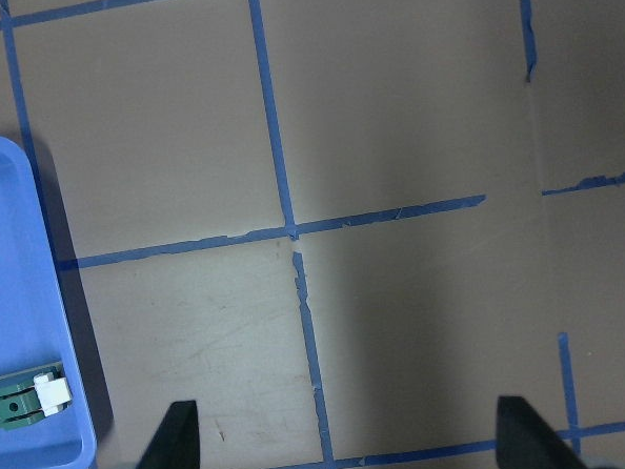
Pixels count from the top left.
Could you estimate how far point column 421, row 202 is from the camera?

46 centimetres

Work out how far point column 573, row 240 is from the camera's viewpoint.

47 centimetres

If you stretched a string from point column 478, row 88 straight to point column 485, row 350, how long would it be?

25 centimetres

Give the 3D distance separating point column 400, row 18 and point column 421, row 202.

17 centimetres

